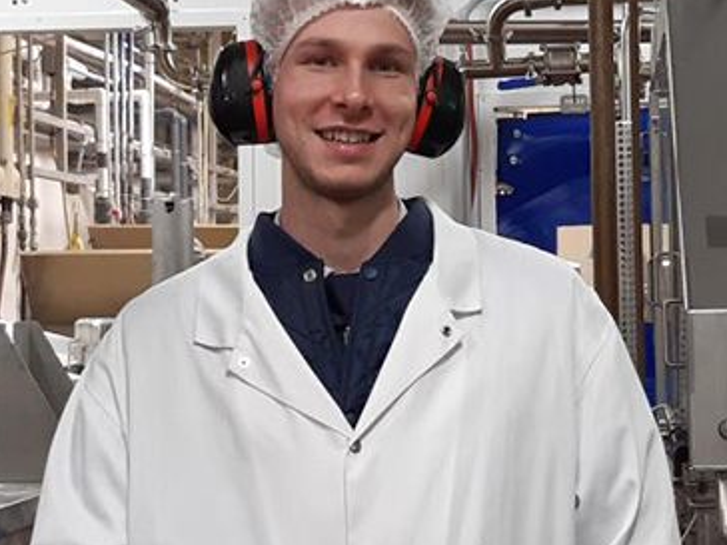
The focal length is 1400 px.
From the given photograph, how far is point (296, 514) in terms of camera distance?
3.88ft

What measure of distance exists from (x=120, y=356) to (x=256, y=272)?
141 mm

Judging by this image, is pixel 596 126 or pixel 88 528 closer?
pixel 88 528

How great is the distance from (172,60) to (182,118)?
343 centimetres

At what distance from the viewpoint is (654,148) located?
230 centimetres

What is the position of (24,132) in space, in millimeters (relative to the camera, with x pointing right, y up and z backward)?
(-1243, 517, -5295)

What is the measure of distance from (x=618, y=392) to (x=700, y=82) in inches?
24.4

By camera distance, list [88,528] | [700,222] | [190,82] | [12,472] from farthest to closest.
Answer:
[190,82] → [12,472] → [700,222] → [88,528]

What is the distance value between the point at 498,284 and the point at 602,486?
206mm

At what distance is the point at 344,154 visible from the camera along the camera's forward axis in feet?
4.02

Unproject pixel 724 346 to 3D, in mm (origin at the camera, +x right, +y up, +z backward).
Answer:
(406, -84, -1562)

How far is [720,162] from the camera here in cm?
167

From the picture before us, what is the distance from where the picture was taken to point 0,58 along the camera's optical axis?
4826 mm

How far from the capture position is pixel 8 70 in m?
4.91

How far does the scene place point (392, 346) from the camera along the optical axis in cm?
121

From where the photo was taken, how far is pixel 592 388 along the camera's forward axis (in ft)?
4.05

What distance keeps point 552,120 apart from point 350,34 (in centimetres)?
259

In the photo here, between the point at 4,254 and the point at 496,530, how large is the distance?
4.05 meters

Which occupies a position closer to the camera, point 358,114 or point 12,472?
point 358,114

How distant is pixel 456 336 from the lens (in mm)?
1222

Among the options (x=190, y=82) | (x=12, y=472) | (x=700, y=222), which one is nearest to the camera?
(x=700, y=222)

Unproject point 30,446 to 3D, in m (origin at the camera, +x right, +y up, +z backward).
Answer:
(-0.48, -0.25, -2.11)

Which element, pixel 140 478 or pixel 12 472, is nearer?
pixel 140 478
